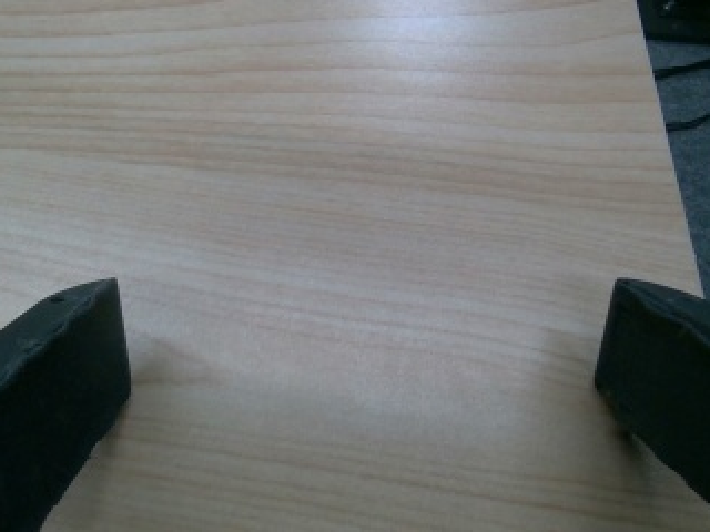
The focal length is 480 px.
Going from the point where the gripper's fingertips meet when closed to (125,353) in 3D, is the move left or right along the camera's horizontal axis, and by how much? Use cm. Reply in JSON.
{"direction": "left", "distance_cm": 4.3}

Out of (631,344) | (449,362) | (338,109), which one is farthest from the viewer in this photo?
(338,109)

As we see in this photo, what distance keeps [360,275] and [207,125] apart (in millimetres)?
60

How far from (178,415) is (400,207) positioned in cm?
6.8

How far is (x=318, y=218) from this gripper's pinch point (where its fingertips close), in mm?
20

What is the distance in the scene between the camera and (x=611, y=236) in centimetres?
11.6

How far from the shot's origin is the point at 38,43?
0.137m

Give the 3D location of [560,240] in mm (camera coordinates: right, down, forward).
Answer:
(47, -6, 115)

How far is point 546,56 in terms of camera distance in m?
0.143

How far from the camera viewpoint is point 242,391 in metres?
0.095

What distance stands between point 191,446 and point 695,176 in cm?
127.9

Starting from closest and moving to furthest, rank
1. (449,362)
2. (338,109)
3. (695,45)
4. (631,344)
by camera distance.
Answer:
(631,344)
(449,362)
(338,109)
(695,45)

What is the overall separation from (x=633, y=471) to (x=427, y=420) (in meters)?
0.039

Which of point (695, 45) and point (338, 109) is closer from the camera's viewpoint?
point (338, 109)

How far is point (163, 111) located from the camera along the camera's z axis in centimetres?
12.8

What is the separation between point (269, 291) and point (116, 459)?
4.4 centimetres

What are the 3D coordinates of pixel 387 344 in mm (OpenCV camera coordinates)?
(7, 16, 102)

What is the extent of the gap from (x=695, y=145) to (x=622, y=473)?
1.297 metres

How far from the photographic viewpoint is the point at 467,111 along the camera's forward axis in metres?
0.132

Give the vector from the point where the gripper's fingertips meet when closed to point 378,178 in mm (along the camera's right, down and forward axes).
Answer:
(5, -28, 8)

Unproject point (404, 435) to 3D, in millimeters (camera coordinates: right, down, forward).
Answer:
(9, 33, 93)

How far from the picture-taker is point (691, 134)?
3.756 ft

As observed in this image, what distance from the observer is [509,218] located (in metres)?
0.117

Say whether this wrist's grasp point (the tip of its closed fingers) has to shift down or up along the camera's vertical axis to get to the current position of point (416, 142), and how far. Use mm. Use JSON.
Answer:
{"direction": "up", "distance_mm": 38}

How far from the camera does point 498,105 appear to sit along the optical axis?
134 mm

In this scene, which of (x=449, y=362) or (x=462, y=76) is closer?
(x=449, y=362)

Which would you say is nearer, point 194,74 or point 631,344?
point 631,344
